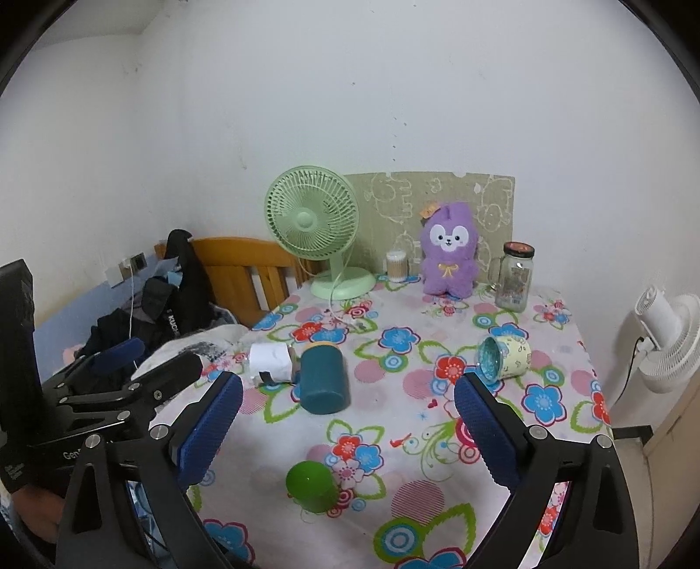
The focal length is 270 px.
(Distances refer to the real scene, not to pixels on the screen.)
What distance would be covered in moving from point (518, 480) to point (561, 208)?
27.53 inches

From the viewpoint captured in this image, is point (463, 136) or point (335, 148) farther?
point (335, 148)

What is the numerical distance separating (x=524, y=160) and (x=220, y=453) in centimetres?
82.7

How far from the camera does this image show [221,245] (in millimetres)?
926

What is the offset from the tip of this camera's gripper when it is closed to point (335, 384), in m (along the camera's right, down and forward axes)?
(-0.018, 0.078, 0.222)

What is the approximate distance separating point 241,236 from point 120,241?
2.776 ft

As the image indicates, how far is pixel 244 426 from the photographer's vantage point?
1.141 feet

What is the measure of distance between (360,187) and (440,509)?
2.322 ft

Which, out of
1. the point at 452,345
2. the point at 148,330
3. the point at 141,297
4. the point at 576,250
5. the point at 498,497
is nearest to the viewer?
the point at 498,497

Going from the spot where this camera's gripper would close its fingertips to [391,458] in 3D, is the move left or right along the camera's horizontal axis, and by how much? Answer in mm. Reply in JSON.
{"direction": "right", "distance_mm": 53}

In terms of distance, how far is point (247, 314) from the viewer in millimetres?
1060

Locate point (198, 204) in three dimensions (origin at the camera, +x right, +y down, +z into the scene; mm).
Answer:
(-617, -395, 940)

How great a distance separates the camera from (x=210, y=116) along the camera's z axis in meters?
0.72

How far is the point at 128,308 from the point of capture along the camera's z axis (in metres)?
0.94

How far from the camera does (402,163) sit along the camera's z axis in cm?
60.5

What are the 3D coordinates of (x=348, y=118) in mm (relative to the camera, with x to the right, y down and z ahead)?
(0, -475, 590)

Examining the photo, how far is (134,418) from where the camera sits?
0.08 m

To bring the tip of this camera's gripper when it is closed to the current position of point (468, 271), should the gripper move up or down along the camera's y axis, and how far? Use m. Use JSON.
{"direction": "up", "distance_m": 0.102}

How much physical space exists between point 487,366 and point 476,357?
1.35 inches

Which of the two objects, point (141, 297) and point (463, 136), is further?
point (141, 297)

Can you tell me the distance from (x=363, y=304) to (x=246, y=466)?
43.8cm

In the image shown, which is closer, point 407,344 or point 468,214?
point 407,344

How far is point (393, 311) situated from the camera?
58.5 cm

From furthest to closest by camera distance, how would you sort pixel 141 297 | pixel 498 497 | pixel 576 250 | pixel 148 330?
pixel 141 297 → pixel 148 330 → pixel 576 250 → pixel 498 497

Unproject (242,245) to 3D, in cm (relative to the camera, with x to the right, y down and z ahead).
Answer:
(-37.0, -19.0, 88.4)

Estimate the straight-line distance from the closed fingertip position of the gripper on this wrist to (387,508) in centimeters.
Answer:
21.7

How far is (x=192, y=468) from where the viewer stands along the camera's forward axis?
6.1 centimetres
